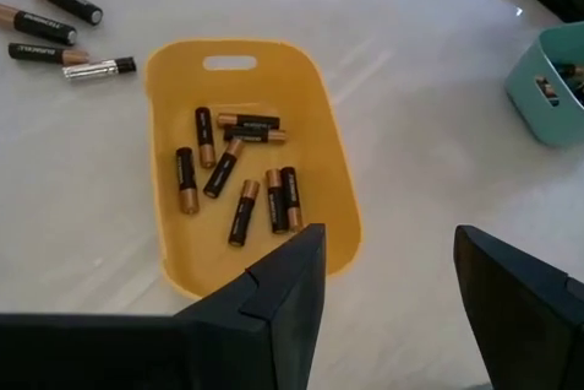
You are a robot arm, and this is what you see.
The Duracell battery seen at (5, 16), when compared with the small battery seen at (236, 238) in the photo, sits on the left.
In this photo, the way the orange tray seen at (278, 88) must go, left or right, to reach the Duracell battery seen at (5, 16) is left.
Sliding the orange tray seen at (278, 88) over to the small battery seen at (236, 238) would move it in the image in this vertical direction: down.
